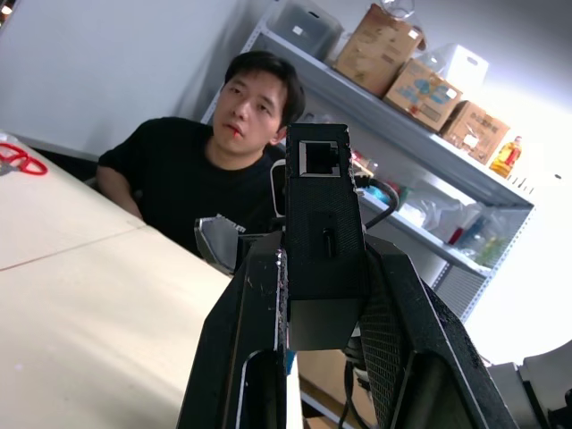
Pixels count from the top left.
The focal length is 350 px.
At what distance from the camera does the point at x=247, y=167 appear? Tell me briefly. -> I'd say 893 mm.
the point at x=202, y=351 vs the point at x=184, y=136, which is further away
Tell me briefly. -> the point at x=184, y=136
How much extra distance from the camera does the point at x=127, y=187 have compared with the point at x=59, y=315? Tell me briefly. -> Approximately 543 mm.
